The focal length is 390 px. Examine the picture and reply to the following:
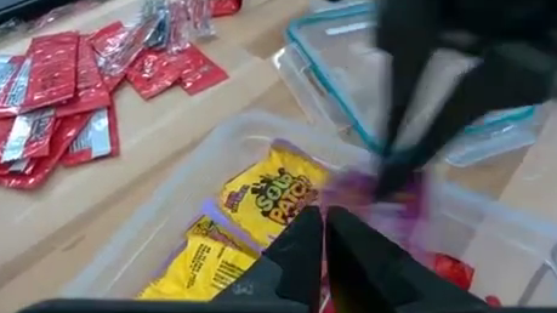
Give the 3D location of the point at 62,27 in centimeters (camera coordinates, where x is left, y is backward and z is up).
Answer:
(26.4, -47.2, 15.8)

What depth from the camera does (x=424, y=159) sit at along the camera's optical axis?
0.558ft

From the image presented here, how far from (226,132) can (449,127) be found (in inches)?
9.05

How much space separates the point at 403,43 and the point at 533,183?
0.793 feet

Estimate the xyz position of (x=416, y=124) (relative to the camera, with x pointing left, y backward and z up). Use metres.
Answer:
(-0.062, -0.176, 0.014)

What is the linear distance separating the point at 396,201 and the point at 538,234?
189 millimetres

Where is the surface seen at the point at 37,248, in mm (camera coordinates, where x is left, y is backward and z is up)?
(177, -283, -67)

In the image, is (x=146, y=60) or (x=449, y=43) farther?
(x=146, y=60)

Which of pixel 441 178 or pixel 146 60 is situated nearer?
pixel 441 178

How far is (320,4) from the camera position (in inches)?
20.12

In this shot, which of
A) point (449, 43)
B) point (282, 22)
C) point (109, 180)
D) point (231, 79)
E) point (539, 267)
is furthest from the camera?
point (282, 22)

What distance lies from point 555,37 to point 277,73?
0.294 m

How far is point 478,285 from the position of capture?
0.889ft

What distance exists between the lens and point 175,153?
0.344 meters

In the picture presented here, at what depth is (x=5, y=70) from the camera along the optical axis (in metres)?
0.408

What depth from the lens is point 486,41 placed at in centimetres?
15.4

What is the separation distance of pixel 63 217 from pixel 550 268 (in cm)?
36.1

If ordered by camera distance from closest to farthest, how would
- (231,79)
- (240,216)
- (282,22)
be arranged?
1. (240,216)
2. (231,79)
3. (282,22)

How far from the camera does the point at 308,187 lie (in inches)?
9.71

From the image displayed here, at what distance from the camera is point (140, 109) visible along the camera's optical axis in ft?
1.244

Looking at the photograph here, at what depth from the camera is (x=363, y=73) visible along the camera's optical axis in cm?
41.6

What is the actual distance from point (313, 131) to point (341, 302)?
0.288 meters

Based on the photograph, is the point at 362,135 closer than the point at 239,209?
No
